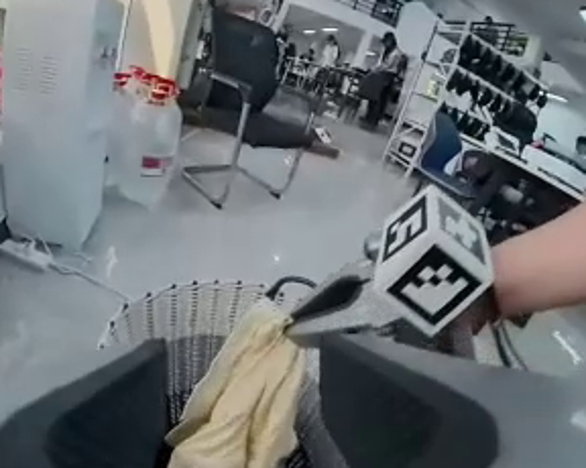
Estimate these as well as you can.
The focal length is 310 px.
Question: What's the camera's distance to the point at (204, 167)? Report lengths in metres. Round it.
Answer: Roughly 1.8 metres.

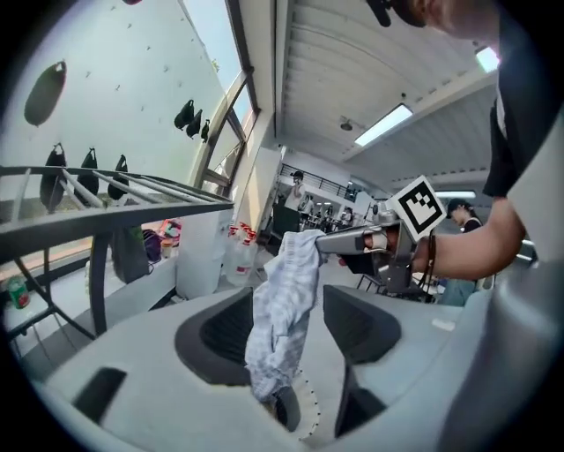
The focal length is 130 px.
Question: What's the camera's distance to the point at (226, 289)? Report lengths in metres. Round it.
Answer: Roughly 1.2 metres.

